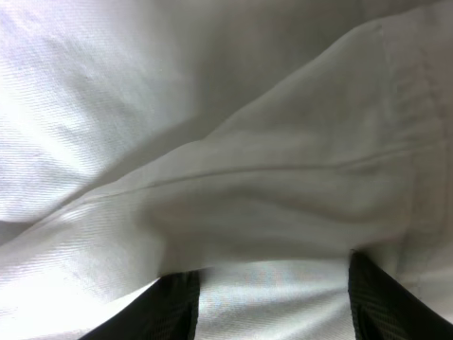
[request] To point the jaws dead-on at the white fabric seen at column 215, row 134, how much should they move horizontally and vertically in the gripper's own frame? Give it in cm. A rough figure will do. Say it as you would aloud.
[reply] Left one centimetre and up five centimetres.
